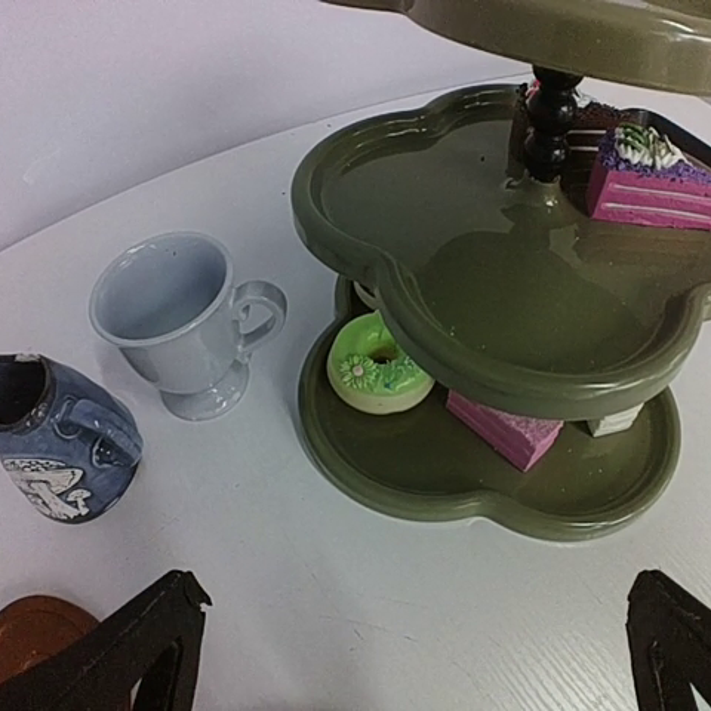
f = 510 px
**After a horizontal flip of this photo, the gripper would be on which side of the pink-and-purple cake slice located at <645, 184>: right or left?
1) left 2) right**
2

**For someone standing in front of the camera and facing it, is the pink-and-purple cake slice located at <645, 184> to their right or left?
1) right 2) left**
2

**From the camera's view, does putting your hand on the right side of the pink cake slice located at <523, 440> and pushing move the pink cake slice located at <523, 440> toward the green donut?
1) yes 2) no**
1

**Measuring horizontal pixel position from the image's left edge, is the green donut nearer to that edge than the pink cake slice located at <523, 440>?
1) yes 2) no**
1

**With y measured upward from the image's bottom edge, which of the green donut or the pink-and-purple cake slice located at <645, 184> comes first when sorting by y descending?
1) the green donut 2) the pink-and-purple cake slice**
2

